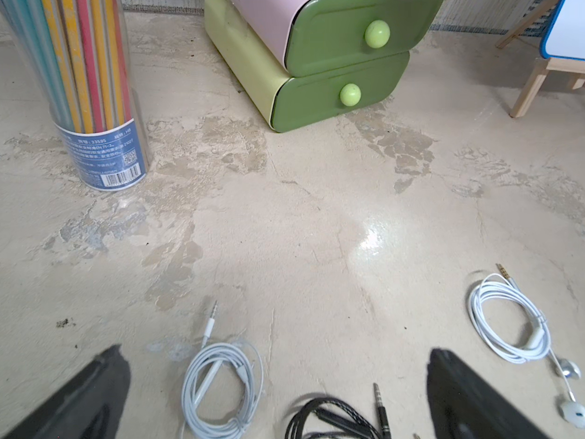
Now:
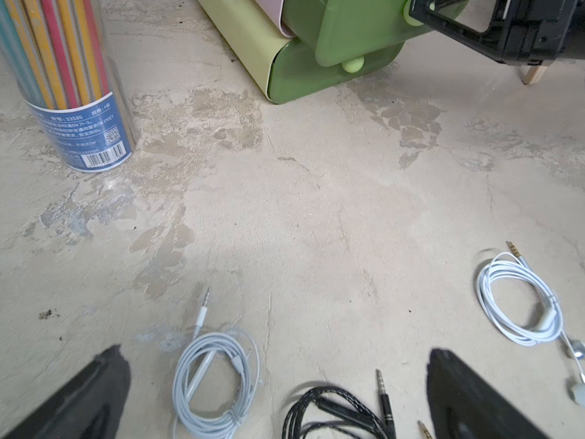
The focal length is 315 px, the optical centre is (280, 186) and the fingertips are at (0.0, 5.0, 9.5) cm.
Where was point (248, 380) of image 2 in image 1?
[252, 390]
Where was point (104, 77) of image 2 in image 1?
[127, 105]
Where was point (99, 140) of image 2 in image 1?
[118, 161]
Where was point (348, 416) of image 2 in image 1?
[347, 427]
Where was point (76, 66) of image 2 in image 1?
[105, 95]
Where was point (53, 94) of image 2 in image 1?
[82, 119]
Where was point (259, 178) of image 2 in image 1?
[263, 200]
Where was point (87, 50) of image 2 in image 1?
[116, 82]
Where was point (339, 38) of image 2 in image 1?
[337, 71]
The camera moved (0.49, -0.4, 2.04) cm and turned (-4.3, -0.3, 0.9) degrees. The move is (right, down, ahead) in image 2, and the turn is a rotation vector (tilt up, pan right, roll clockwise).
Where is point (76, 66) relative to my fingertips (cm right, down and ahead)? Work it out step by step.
Match in image 1: (105, 95)
Lens distortion: small
Without the rotation = (105, 95) rotated by (4.3, 0.3, -0.9) degrees = (101, 72)
Shift in x = 101 - 76 = 25 px
Pixels from centre = 101 - 280 = -179 px
Depth = (focal length * move right - pixels from centre * move ahead) / shift = (315 * 0.49 - (-179) * 2.04) / 25 = (154.35 - (-365.16)) / 25 = 519.51 / 25 = 20.8 cm
Right of the camera: about -13.5 cm
Down from the camera: about -7.5 cm
Offset = (right, down, depth) - fingertips = (-13.5, -7.5, 20.8) - (0.0, 5.0, 9.5) = (-13.5, -12.5, 11.3) cm
Between the fingers? no
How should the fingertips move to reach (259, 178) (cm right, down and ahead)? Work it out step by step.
Match in image 1: (263, 200)
Lens distortion: small
Without the rotation = (263, 200) rotated by (4.3, 0.3, -0.9) degrees = (265, 177)
Shift in x = 265 - 259 = 6 px, too small to triangulate
Depth: about 29.4 cm
Right of the camera = (x - centre x) * depth / focal length = (259 - 280) * 29.4 / 315 = -2.0 cm
Down from the camera = (y - centre y) * depth / focal length = (178 - 186) * 29.4 / 315 = -0.7 cm
Offset = (right, down, depth) - fingertips = (-2.0, -0.7, 29.4) - (0.0, 5.0, 9.5) = (-2.0, -5.7, 19.9) cm
Between the fingers? no
